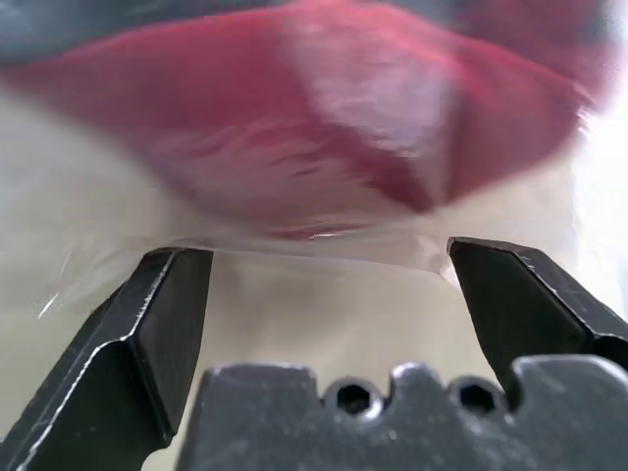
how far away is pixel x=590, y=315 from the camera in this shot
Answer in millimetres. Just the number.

62

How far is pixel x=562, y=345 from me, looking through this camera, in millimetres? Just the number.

64

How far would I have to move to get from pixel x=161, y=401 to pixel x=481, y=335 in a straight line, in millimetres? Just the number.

71

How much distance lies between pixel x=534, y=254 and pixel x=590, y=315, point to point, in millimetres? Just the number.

17

